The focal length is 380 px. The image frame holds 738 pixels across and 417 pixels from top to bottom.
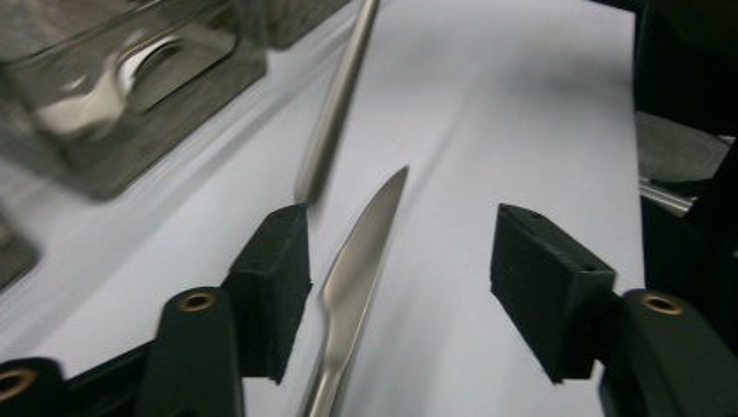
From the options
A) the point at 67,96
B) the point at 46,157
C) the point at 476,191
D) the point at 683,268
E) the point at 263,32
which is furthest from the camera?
the point at 683,268

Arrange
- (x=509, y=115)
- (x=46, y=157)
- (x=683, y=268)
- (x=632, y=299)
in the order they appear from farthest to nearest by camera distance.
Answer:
(x=683, y=268)
(x=509, y=115)
(x=46, y=157)
(x=632, y=299)

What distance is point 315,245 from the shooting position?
0.187m

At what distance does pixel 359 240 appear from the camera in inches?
7.52

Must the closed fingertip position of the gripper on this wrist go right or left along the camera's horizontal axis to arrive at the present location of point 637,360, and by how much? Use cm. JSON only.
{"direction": "right", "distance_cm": 3.2}

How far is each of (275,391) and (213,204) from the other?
10.0 centimetres

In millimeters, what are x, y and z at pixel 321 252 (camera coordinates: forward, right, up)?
(185, -24, -22)

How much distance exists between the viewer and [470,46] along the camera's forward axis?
33.1cm

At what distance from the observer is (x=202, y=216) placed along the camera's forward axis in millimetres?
191

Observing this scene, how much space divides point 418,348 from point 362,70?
210mm

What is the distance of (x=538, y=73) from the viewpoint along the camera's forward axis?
314 mm

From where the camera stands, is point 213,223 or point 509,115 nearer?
point 213,223

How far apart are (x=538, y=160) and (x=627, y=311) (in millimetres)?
200

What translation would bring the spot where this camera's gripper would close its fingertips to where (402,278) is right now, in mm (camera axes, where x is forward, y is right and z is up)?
(68, 7, -26)

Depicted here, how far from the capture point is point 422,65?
0.302 metres

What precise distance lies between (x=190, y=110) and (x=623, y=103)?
320 mm

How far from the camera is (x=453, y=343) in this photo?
16.5 cm

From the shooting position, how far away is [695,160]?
3.830ft

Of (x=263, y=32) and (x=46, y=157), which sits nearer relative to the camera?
(x=46, y=157)

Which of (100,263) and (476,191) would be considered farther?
(476,191)

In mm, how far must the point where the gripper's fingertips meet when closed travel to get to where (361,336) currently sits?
67

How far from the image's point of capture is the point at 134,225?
18.3 centimetres

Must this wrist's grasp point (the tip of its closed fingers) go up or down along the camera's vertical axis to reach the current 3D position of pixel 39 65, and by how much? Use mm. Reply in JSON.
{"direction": "up", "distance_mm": 59}

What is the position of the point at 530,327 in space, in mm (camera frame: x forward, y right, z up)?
(82, 35, -26)

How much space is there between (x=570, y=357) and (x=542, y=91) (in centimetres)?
27.5

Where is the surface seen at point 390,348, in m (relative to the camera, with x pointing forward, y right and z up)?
(0.160, 0.009, -0.059)

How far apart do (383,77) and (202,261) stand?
0.189 metres
